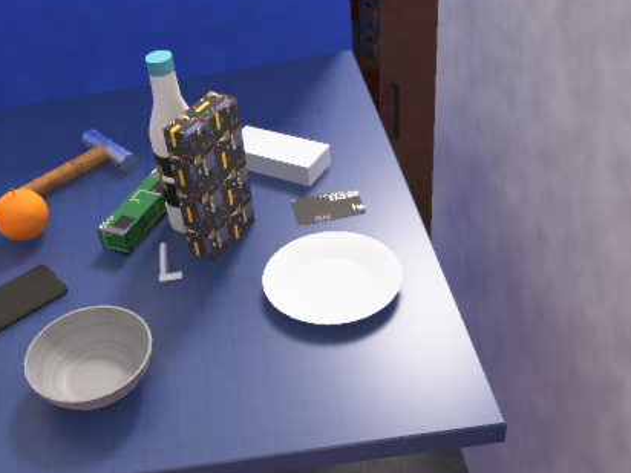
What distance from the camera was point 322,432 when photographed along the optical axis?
0.781m

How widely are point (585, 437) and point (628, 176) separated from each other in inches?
13.82

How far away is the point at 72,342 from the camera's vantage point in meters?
0.870

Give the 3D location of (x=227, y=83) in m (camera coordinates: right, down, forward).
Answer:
(-0.145, -0.248, 1.329)

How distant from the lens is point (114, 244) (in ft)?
3.288

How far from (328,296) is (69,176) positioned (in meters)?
0.447

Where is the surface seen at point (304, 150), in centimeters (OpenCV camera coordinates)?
(-1.8, -11.4, 110.4)

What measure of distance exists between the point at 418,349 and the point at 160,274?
320 millimetres

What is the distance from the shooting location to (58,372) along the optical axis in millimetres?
847

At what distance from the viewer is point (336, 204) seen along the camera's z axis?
1.056 metres

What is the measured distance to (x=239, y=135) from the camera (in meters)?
0.955

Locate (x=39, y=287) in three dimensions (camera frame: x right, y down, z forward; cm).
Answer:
(-33.7, 6.1, 96.0)

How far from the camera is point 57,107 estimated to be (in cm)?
131.8

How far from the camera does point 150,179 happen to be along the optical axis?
3.518 feet

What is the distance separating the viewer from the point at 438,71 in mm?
1425
